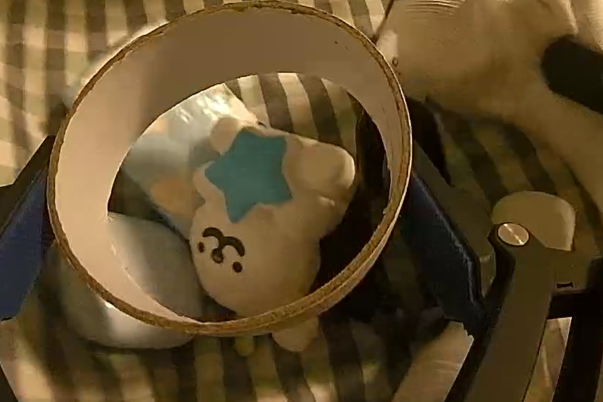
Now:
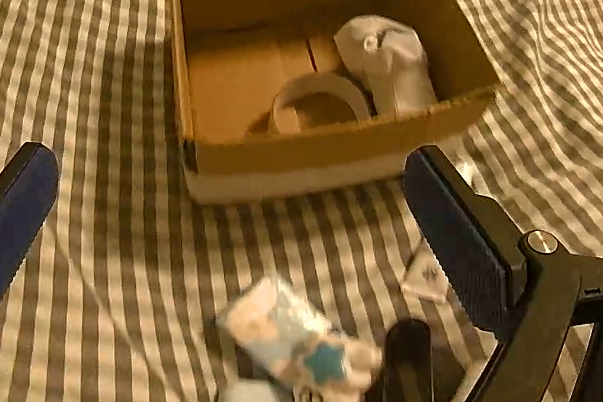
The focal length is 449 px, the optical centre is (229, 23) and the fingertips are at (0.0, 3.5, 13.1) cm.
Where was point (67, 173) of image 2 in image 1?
out of view
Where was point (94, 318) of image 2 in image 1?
out of view
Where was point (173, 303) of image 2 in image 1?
[3, 69]
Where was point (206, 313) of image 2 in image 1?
[53, 91]
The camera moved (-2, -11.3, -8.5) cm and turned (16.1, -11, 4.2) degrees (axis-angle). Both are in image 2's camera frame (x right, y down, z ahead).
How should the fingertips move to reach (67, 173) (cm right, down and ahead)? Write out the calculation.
In image 1: out of view, so can't triangulate
Estimated depth ~ 31.0 cm
Right of the camera ~ -12.2 cm
Down from the camera ~ 11.3 cm
Offset = (right, down, depth) - fingertips = (-12.2, 11.3, 31.0) - (0.0, 3.5, 13.1) = (-12.2, 7.8, 17.9) cm
Would closing now pinch that exact spot? no
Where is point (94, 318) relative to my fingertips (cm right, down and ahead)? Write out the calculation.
In image 1: out of view, so can't triangulate
Estimated depth ~ 20.6 cm
Right of the camera ~ -7.7 cm
Down from the camera ~ 16.7 cm
Offset = (right, down, depth) - fingertips = (-7.7, 16.7, 20.6) - (0.0, 3.5, 13.1) = (-7.7, 13.2, 7.5) cm
Would closing now pinch that exact spot? no
